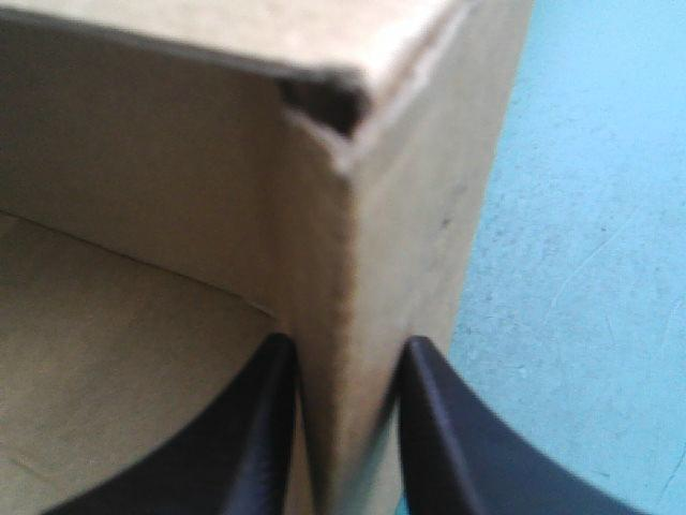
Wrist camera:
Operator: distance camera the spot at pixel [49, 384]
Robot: ~24.5 cm
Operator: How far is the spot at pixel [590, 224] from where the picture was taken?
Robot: ~28.3 cm
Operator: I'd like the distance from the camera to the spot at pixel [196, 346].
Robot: ~25.1 cm
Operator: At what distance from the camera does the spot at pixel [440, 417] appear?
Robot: ~8.5 cm
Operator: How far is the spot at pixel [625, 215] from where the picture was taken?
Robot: ~28.6 cm
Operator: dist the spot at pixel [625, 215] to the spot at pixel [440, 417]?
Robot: ~24.6 cm
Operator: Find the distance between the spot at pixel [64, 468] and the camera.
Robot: ~22.3 cm
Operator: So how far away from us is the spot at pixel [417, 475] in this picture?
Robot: ~9.6 cm
